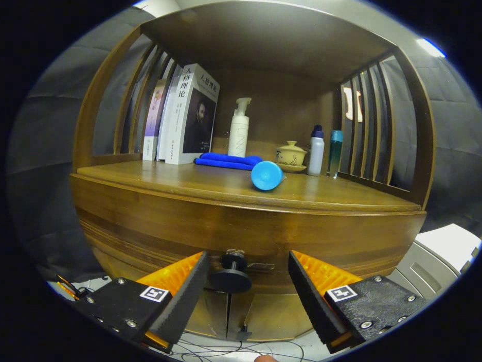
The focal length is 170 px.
Is the blue cup thinner than 0.52 inches in width? Nope
In this photo, would you say the blue cup is down or up from the drawer seen at 244,238? up
